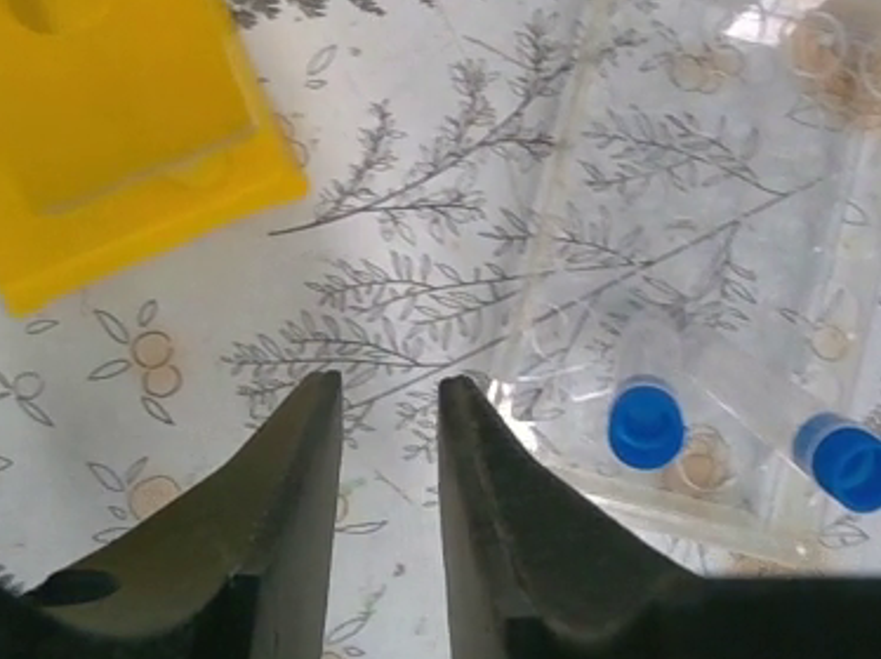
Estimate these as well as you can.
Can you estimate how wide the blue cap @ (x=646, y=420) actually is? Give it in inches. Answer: 0.5 inches
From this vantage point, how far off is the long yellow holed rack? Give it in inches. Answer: 6.2 inches
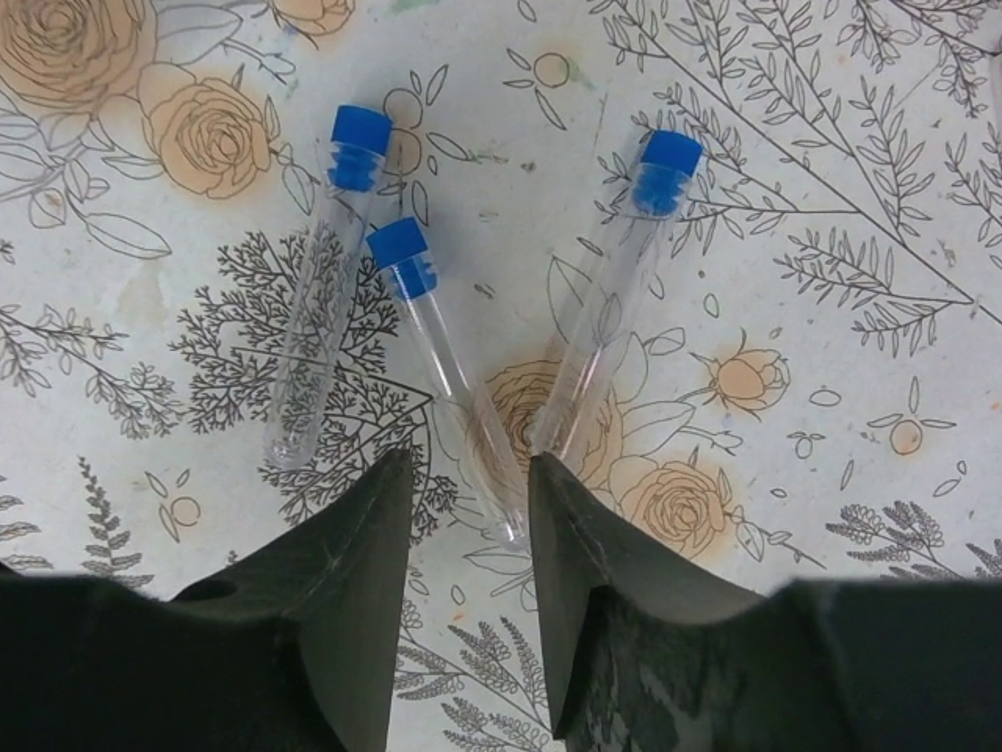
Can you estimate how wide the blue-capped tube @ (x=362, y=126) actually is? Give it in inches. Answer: 0.5 inches
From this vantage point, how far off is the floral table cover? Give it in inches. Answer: 6.2 inches
